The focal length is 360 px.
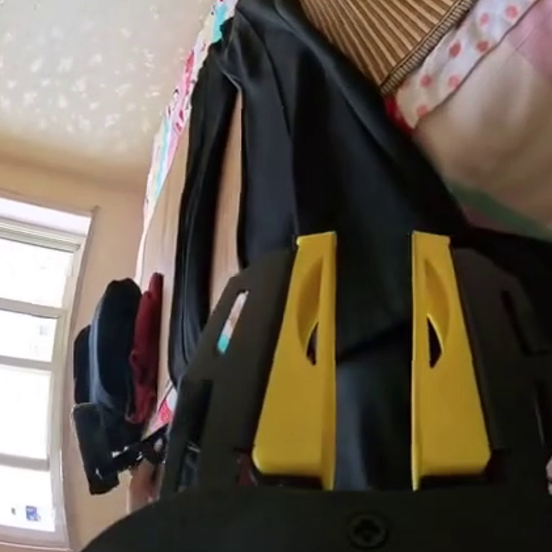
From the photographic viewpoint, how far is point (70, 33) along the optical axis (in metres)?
1.449

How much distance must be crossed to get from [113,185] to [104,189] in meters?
0.065

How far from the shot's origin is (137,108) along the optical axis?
184.7cm

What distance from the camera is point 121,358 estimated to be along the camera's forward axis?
907 millimetres

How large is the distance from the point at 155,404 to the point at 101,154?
177.9 centimetres

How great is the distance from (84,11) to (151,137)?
799 millimetres

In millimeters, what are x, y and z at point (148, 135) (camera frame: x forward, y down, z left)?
(2005, -782, 766)

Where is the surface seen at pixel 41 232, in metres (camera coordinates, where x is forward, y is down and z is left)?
(2.074, -0.232, 1.471)

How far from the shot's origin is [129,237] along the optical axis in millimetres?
2205

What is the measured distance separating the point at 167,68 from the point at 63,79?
1.930ft

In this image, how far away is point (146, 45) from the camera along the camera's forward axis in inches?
61.39

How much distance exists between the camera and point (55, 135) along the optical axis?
1929 millimetres

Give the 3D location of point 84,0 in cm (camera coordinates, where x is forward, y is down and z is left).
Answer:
(132.9, -122.0, 98.2)

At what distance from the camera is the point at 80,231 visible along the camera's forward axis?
2178 millimetres

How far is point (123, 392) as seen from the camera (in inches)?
34.19

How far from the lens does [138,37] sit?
4.983 feet
